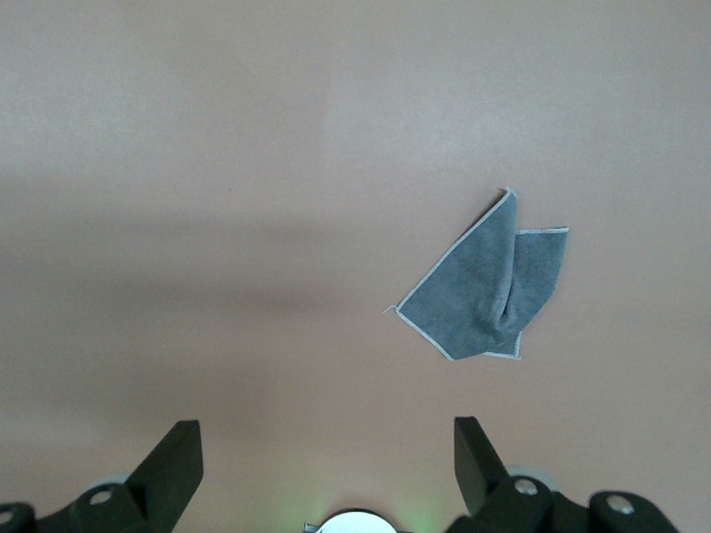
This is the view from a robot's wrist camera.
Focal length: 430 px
Prompt: Out of the spot at pixel (419, 127) and the spot at pixel (379, 403), which is closer in?
Response: The spot at pixel (419, 127)

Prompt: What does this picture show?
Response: A crumpled, partly folded blue cloth with pale stitched edges lies on a plain beige surface, with dark gripper parts at the bottom of the frame.

Prompt: Would you say the spot at pixel (50, 470) is behind the towel at (490, 294), depth-wise, from the camera's view?
Response: Yep

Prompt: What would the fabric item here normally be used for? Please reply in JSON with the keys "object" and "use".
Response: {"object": "cloth", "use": "wiping or drying things"}

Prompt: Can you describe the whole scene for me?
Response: The view is of a smooth, mostly bare beige surface with soft shadows on the left and a faint sheen of light. A blue cloth with light edging lies folded over itself to the right of the middle. Two black gripper fingers reach in from the bottom corners, with a rounded white shape between them at the lower edge.

